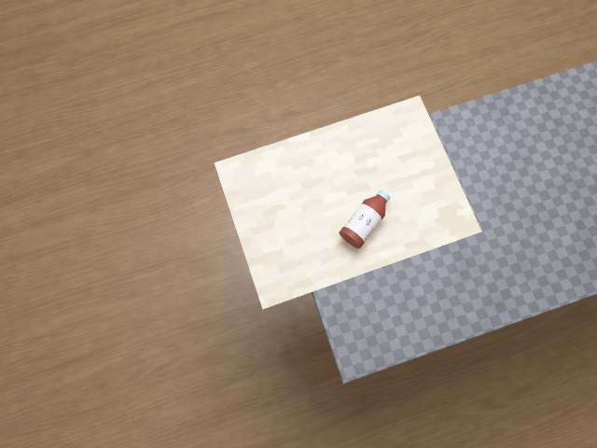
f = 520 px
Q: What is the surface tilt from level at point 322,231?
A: 0°
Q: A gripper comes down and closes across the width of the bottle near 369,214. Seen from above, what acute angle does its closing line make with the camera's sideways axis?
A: 39°
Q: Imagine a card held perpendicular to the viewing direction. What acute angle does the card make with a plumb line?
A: 75°
